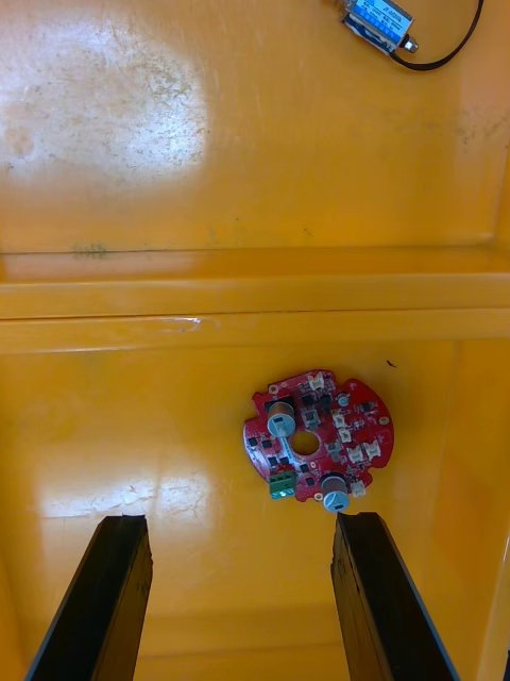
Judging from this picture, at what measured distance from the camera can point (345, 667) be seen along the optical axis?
325 millimetres

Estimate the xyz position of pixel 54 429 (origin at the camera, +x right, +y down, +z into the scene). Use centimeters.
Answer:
(-11.7, 6.1, 25.7)

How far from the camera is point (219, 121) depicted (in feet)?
0.698

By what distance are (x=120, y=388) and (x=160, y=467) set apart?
0.196 ft

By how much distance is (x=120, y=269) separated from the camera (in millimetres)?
197

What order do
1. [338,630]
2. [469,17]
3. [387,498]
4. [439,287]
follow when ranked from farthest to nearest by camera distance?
[338,630]
[387,498]
[469,17]
[439,287]

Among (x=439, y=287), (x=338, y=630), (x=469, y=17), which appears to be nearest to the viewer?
(x=439, y=287)

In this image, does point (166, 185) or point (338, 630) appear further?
point (338, 630)

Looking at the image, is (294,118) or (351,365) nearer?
(294,118)

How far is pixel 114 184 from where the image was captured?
219 mm

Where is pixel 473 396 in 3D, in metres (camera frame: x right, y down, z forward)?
(0.135, 0.039, 0.244)

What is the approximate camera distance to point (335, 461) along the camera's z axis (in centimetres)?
26.3

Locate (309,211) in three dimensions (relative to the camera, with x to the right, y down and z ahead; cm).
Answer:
(3.5, -6.5, 22.8)

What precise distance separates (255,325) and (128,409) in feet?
0.393

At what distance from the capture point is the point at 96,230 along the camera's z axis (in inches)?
8.88

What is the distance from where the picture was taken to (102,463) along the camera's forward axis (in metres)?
0.266

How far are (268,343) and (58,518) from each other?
0.205 metres

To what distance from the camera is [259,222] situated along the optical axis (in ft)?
0.750

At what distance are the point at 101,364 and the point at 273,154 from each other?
0.153 meters

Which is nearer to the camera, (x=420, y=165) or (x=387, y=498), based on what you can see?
(x=420, y=165)

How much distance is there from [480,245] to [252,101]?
0.494 feet

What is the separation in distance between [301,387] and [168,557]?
158 mm

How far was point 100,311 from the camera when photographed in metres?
0.173
